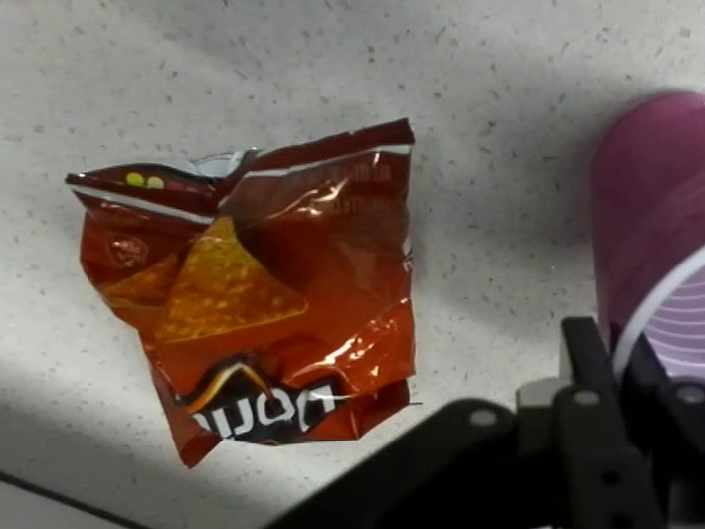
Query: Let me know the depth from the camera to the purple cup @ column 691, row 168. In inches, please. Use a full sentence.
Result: The range from the camera to the purple cup @ column 691, row 168 is 6.3 inches.
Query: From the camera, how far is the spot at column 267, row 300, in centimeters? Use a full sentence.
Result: In camera coordinates, the spot at column 267, row 300 has a depth of 23.7 centimeters.
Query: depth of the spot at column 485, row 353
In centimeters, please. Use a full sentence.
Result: The z-distance from the camera to the spot at column 485, row 353 is 29.4 centimeters.
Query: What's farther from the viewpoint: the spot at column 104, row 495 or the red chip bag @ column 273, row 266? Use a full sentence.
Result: Depth comparison of the spot at column 104, row 495 and the red chip bag @ column 273, row 266: the farther is the spot at column 104, row 495.
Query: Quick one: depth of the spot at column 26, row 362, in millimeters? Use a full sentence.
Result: Seen from the camera, the spot at column 26, row 362 lies at a depth of 361 millimeters.
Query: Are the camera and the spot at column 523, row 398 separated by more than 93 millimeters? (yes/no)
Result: yes
